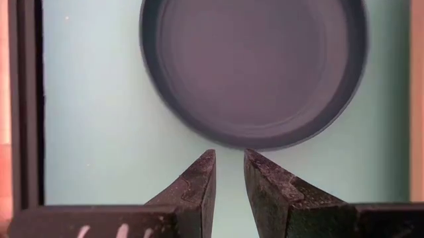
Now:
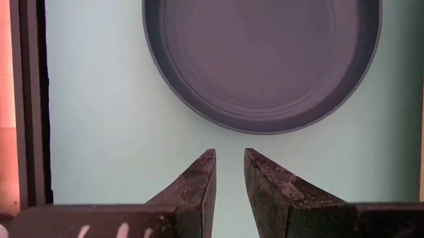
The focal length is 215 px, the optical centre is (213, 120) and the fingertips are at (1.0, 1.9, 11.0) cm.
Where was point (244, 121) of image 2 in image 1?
[235, 138]
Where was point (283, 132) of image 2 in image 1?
[274, 149]
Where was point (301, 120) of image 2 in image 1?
[292, 138]
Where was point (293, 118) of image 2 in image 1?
[284, 136]
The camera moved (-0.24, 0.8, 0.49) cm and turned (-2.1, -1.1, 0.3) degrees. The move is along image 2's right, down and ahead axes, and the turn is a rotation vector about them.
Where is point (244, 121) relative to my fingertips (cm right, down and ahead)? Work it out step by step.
Same point in image 1: (235, 138)
Lens distortion: small, but the point shifts too little to triangulate reliably
Depth by eye ≈ 18.6 cm
Right of the camera = (x - centre x) · depth / focal length = (244 - 213) · 18.6 / 215 = 2.7 cm
Down from the camera = (y - centre y) · depth / focal length = (121 - 120) · 18.6 / 215 = 0.1 cm
Offset = (right, down, depth) - fingertips = (2.7, 0.1, 18.6) - (1.0, 1.9, 11.0) = (1.7, -1.8, 7.6) cm
Is that point where the fingertips would close? no
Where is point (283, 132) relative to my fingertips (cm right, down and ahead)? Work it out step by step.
Same point in image 1: (274, 149)
Lens distortion: small
Without the rotation = (274, 149) rotated by (2.1, 1.1, -0.3) degrees = (278, 141)
Disparity in y = 141 - 132 = 9 px, too small to triangulate
Depth by eye ≈ 18.5 cm
Right of the camera = (x - centre x) · depth / focal length = (283 - 213) · 18.5 / 215 = 6.0 cm
Down from the camera = (y - centre y) · depth / focal length = (132 - 120) · 18.5 / 215 = 1.0 cm
Offset = (right, down, depth) - fingertips = (6.0, 1.0, 18.5) - (1.0, 1.9, 11.0) = (5.0, -0.9, 7.5) cm
Is that point where the fingertips would close? no
